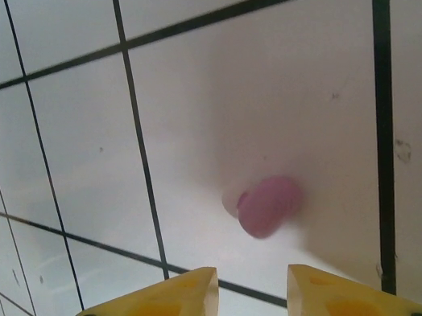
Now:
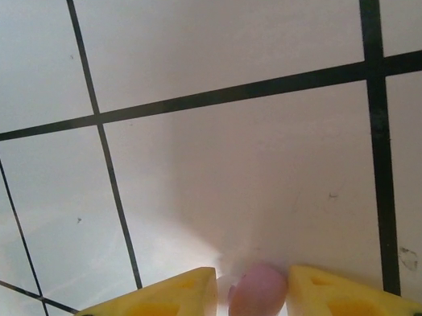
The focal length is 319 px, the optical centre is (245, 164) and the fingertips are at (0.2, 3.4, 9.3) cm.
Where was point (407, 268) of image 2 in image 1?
[401, 160]
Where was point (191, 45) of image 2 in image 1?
out of view
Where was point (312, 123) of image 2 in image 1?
[320, 25]
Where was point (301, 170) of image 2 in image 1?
[308, 74]
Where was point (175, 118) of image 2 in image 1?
[195, 36]
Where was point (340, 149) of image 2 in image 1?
[344, 48]
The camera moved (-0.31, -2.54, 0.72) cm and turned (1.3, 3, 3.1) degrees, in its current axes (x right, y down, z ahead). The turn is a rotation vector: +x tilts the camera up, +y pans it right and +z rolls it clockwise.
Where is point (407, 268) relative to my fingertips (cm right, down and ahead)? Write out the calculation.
Match in image 1: (401, 160)
Lens distortion: small
Corrected for the turn = (401, 160) rotated by (-1.3, -3, -3.1) degrees = (381, 159)
Parallax in y = 159 - 268 = -109 px
Pixels from centre = 159 - 164 = -5 px
Depth = (focal length * move down - pixels from centre * move ahead) / parallax = (319 * (-2.54) - (-5) * 0.72) / (-109) = (-810.26 - (-3.6)) / (-109) = -806.66 / (-109) = 7.4 cm
Right of the camera = (x - centre x) * depth / focal length = (407 - 245) * 7.4 / 319 = 3.8 cm
Down from the camera = (y - centre y) * depth / focal length = (268 - 164) * 7.4 / 319 = 2.4 cm
From the fingertips = (right, down, depth) - fingertips = (3.8, 2.4, 7.4) - (0.2, 3.4, 9.3) = (3.6, -1.0, -1.9) cm
Is that point where the fingertips would close? maybe
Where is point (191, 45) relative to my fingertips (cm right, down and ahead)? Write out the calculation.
Match in image 1: out of view, so can't triangulate
Depth ≈ 9.0 cm
Right of the camera = (x - centre x) * depth / focal length = (191 - 245) * 9.0 / 319 = -1.5 cm
Down from the camera = (y - centre y) * depth / focal length = (45 - 164) * 9.0 / 319 = -3.4 cm
From the fingertips = (right, down, depth) - fingertips = (-1.5, -3.4, 9.0) - (0.2, 3.4, 9.3) = (-1.7, -6.8, -0.3) cm
Is that point where the fingertips would close? no
